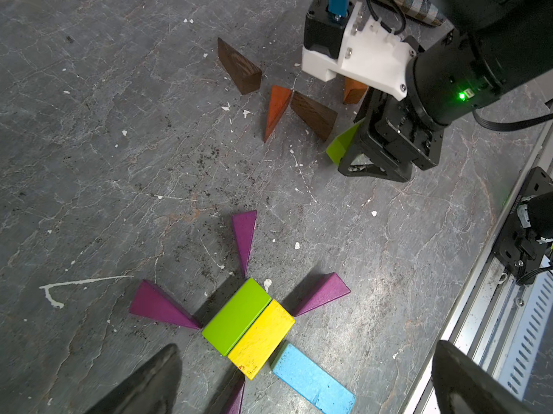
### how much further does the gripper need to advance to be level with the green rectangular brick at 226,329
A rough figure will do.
approx. 9 cm

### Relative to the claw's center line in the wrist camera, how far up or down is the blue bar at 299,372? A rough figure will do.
15 cm down

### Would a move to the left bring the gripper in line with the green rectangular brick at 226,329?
yes

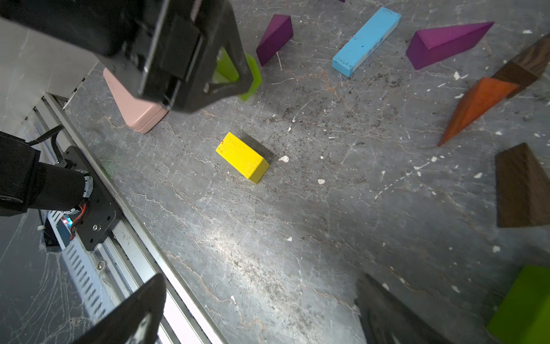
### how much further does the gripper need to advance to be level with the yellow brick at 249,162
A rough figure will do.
approx. 14 cm

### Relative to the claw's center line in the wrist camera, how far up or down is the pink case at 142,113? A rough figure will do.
3 cm up

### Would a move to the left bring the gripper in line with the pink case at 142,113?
yes

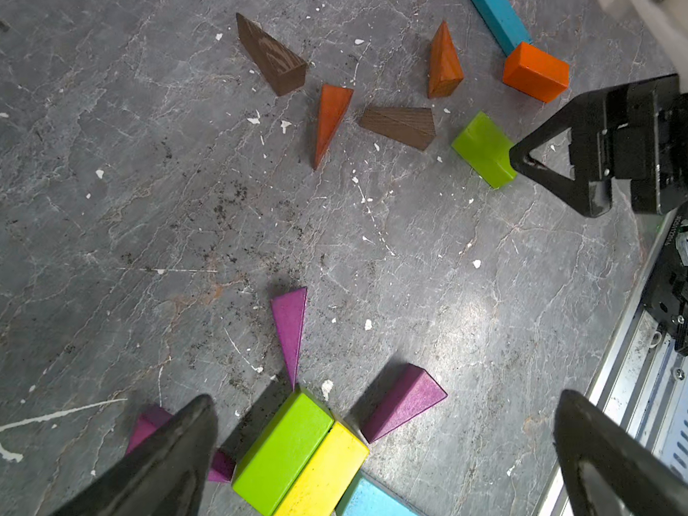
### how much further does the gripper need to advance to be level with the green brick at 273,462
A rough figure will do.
approx. 6 cm

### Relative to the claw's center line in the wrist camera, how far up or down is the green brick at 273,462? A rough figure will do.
13 cm down

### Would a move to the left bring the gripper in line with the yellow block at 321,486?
yes

